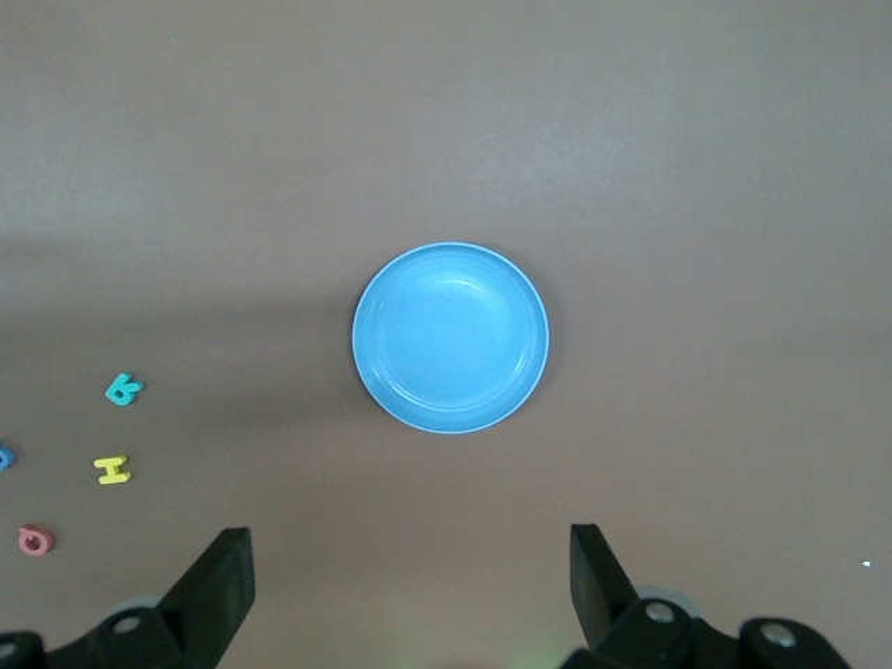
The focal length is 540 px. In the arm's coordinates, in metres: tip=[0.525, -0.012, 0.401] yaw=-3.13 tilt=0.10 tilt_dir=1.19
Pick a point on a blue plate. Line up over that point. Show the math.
Blue plate: pixel (450, 324)
Going straight down, the gripper lands at: (449, 314)
Offset right in the picture ≈ 0.001 m
Offset up in the picture ≈ -0.009 m
Picture right, in the arm's axes = (cos(yaw), sin(yaw)) = (cos(-3.13), sin(-3.13)) = (-1.000, -0.012)
Picture up, in the arm's axes = (-sin(yaw), cos(yaw)) = (0.012, -1.000)
Move = offset right × picture right + offset up × picture up = 0.001 × (-1.000, -0.012) + (-0.009) × (0.012, -1.000) = (-0.001, 0.009) m
Goal = tip + move = (0.525, -0.012) + (-0.001, 0.009) = (0.524, -0.003) m
Distance to move = √((-0.001)² + 0.009²) = 0.009 m
Lined up already (within 0.02 m)? 0.009 < 0.02, so yes
